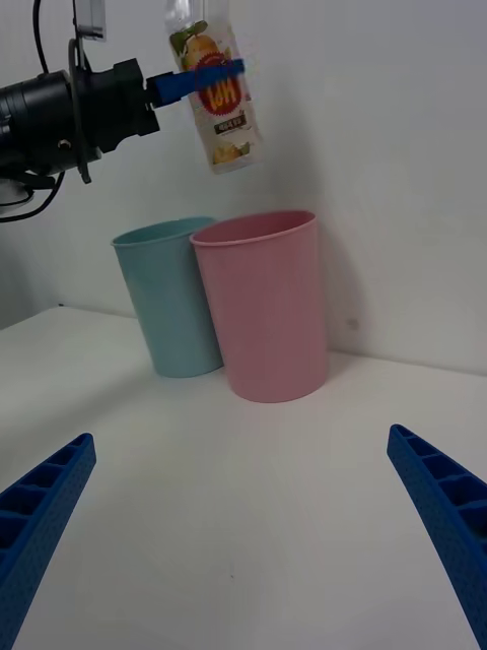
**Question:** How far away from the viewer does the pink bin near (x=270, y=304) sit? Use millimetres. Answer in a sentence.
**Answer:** In this image, the depth of the pink bin near (x=270, y=304) is roughly 464 mm.

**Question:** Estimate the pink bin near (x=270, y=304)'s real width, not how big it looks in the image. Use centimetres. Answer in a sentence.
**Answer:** The breadth of the pink bin near (x=270, y=304) is about 14.4 cm.

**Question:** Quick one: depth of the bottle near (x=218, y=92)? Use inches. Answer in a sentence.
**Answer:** In this image, the depth of the bottle near (x=218, y=92) is roughly 14.6 in.

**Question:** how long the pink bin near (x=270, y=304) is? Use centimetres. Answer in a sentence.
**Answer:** The object referred to as the pink bin near (x=270, y=304) is roughly 26.5 cm long.

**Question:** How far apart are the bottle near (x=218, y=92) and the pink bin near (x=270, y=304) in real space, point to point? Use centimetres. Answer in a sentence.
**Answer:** The real-world distance between the bottle near (x=218, y=92) and the pink bin near (x=270, y=304) is approximately 22.1 cm.

